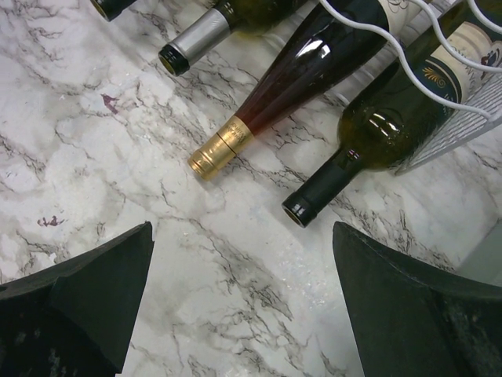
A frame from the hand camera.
Which direction, left or right from the camera's perspective, does the wine bottle at (391, 118) travel if someone pushes it directly toward the gold cap at (232, 137)? left
If you covered the half of the photo that does show the wine bottle at (391, 118), which half would stay visible, right or left? left
